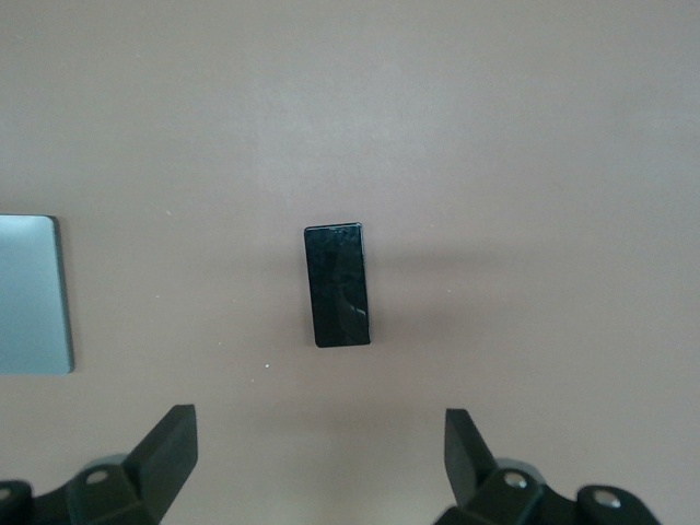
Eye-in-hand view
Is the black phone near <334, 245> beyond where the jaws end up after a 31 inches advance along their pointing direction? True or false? False.
